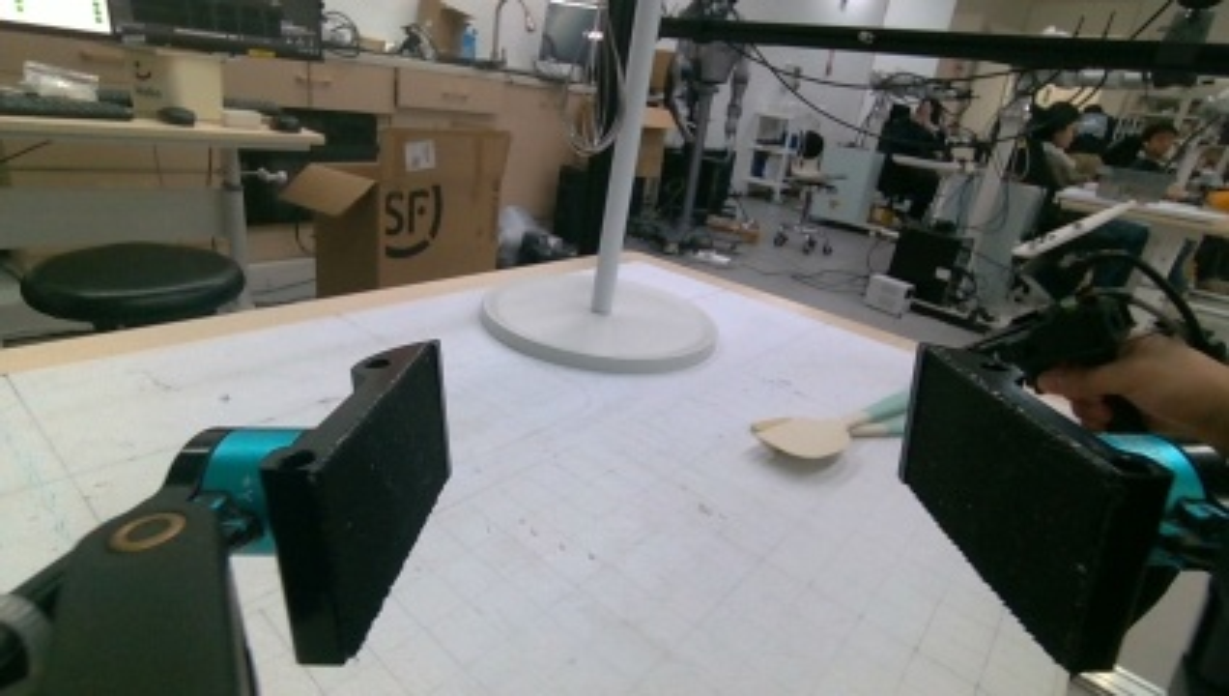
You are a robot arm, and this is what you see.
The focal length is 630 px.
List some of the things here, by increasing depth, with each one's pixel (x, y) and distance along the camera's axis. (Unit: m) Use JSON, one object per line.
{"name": "beige spatula", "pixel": [792, 436], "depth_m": 0.399}
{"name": "white round stand", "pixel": [552, 320], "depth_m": 0.521}
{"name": "black round stool", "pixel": [108, 285], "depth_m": 1.029}
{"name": "black keyboard", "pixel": [85, 111], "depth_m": 1.315}
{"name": "cardboard box", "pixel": [427, 210], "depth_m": 1.863}
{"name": "laptop", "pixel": [1114, 184], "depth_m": 2.930}
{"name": "black computer tower", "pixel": [931, 262], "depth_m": 3.058}
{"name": "black office chair", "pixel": [1123, 152], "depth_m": 3.289}
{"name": "black computer tower", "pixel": [581, 204], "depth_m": 3.313}
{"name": "cardboard box", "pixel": [656, 123], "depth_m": 3.411}
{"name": "black computer tower", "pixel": [711, 195], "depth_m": 3.974}
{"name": "black office chair", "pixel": [804, 169], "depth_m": 4.773}

